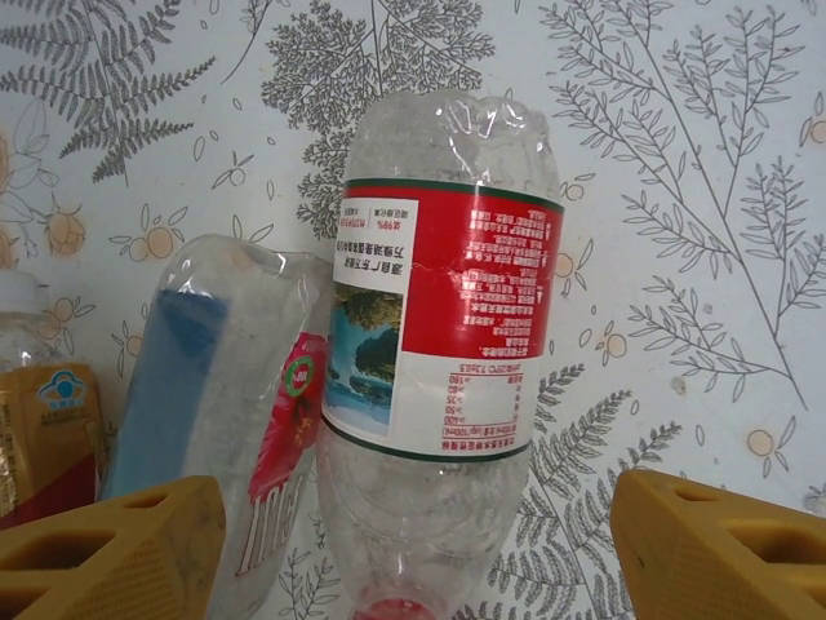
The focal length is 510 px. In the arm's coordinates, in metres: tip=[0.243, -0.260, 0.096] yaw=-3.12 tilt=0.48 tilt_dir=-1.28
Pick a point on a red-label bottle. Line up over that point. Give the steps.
Red-label bottle: pixel (445, 349)
Spot straight below the gripper: (434, 457)
Error right in the picture ≈ 0.004 m
Error up in the picture ≈ 0.026 m
Picture right, in the arm's axes = (cos(yaw), sin(yaw)) = (cos(-3.12), sin(-3.12)) = (-1.000, -0.022)
Picture up, in the arm's axes = (-sin(yaw), cos(yaw)) = (0.022, -1.000)
Move = error right · picture right + error up · picture up = 0.004 · (-1.000, -0.022) + 0.026 · (0.022, -1.000) = (-0.003, -0.026) m
Target = tip + move = (0.243, -0.260) + (-0.003, -0.026) = (0.240, -0.286) m
Distance to move = √((-0.003)² + (-0.026)²) = 0.026 m
Lined up to begin with (within 0.02 m)? 0.026 ≥ 0.02, so no
